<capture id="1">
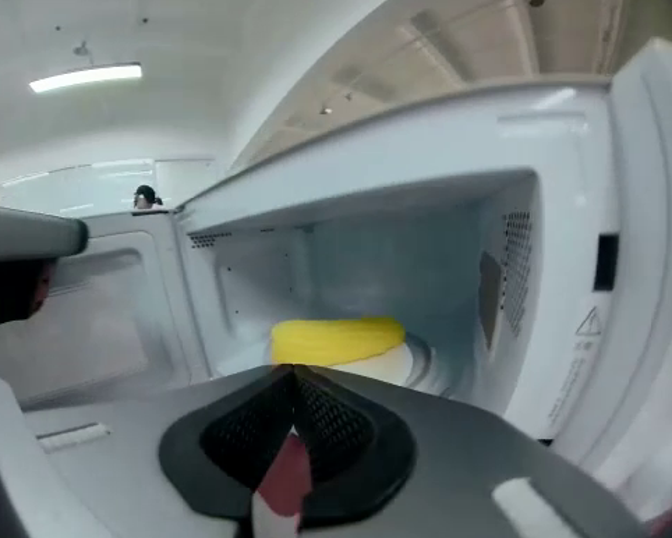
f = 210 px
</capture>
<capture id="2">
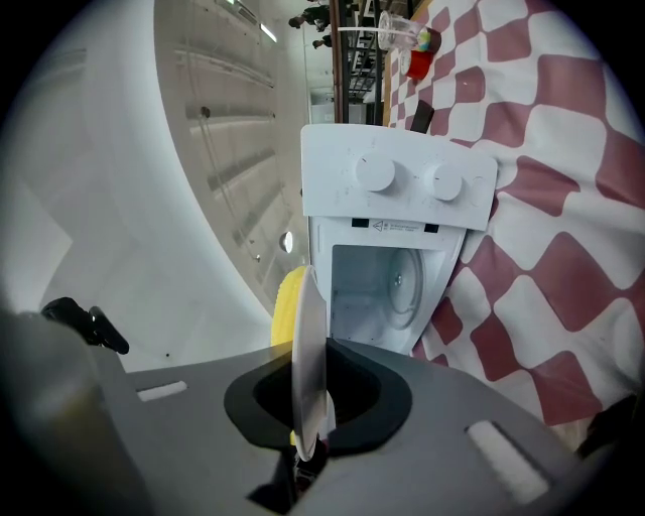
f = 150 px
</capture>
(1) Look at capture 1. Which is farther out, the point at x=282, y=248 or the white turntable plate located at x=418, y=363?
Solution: point at x=282, y=248
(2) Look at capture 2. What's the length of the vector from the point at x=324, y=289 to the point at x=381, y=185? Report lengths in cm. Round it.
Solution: 17
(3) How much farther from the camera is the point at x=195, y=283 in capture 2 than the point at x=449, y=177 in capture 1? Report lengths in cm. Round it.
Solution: 195
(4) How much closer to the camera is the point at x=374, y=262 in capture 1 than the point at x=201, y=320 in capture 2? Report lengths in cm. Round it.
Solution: 194
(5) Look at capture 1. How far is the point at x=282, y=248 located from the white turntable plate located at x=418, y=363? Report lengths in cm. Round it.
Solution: 27
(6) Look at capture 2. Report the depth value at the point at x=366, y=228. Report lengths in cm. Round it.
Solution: 19
